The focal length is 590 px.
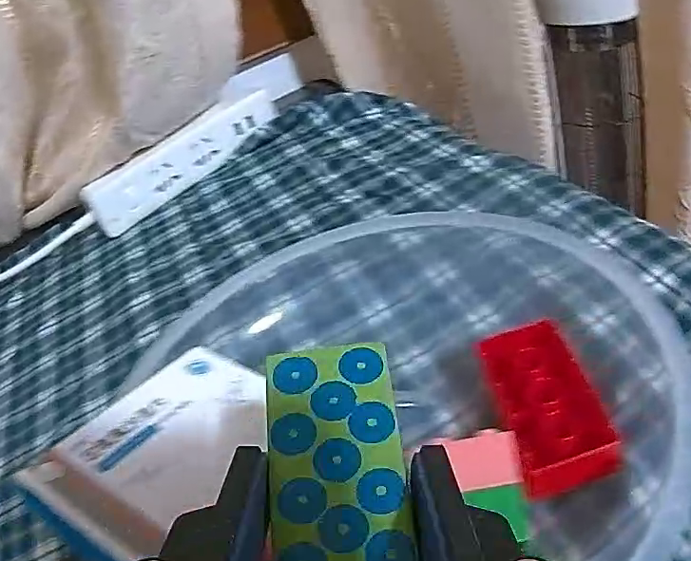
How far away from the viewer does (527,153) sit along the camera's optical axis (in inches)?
22.33

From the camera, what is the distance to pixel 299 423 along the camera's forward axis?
0.124 m

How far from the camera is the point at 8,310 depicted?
426 millimetres

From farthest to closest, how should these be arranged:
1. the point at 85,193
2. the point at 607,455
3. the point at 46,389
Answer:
the point at 85,193 → the point at 46,389 → the point at 607,455

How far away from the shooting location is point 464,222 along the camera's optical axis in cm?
26.9

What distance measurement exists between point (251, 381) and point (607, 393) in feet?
0.464

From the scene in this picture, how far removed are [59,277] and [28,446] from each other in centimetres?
19.2

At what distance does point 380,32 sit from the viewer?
1.885 ft

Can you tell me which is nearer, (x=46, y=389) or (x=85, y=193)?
(x=46, y=389)

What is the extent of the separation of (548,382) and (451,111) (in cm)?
44.7

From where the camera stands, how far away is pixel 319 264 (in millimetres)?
293

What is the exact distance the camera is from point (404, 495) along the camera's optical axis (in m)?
0.113

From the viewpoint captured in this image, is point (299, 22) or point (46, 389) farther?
point (299, 22)

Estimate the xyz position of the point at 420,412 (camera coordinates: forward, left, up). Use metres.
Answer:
(0.230, -0.030, -0.053)

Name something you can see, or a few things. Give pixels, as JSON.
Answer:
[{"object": "clear plastic bowl", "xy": [647, 327]}]

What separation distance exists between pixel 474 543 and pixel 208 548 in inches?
1.68

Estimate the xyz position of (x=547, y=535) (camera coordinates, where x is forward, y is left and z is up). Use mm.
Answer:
(171, -67, -83)

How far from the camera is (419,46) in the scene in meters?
0.561
